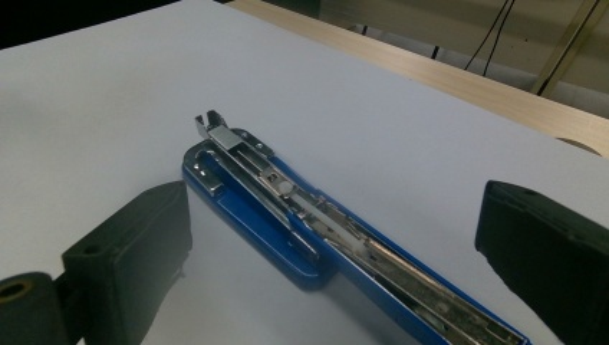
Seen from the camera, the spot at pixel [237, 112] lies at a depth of 278 mm.
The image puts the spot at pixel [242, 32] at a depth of 403 mm.
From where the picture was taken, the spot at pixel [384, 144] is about 248 mm away.
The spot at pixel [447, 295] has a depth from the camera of 126 mm.
